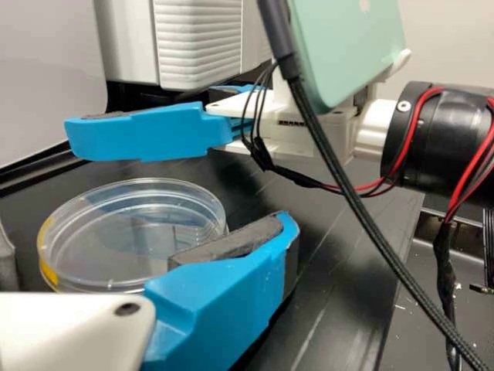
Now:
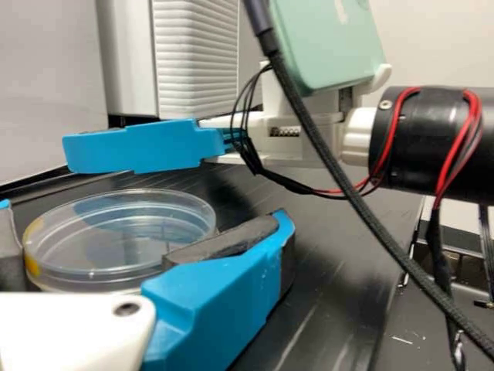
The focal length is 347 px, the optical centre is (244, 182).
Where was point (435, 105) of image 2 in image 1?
[457, 111]
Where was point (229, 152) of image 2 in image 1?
[237, 140]
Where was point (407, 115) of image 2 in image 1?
[426, 120]
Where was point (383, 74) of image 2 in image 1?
[402, 61]
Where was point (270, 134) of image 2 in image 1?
[280, 122]
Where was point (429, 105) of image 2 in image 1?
[450, 111]
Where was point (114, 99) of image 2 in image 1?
[112, 63]
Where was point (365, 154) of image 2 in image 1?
[379, 152]
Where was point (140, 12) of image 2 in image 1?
out of view
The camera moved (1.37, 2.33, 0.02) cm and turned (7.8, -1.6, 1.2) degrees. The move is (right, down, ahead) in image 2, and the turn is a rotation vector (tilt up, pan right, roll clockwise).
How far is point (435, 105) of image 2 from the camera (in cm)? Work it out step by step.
In image 1: (457, 111)
Lens distortion: small
Without the rotation = (457, 111) rotated by (-7.8, 1.6, -1.2) degrees = (465, 154)
Shift in y = 154 − 105 = 49 px
Pixels from centre = 154 − 182 = -28 px
Depth = (focal length × move down − pixels from centre × move ahead) / shift = (347 × 2.33 − (-28) × 0.02) / 49 = (808.51 − (-0.56)) / 49 = 809.07 / 49 = 16.5 cm
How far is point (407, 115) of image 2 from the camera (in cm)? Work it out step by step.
In image 1: (426, 120)
Lens distortion: small
Without the rotation = (426, 120) rotated by (-7.8, 1.6, -1.2) degrees = (435, 163)
Shift in y = 163 − 115 = 48 px
Pixels from centre = 163 − 182 = -19 px
Depth = (focal length × move down − pixels from centre × move ahead) / shift = (347 × 2.33 − (-19) × 0.02) / 48 = (808.51 − (-0.38)) / 48 = 808.89 / 48 = 16.9 cm
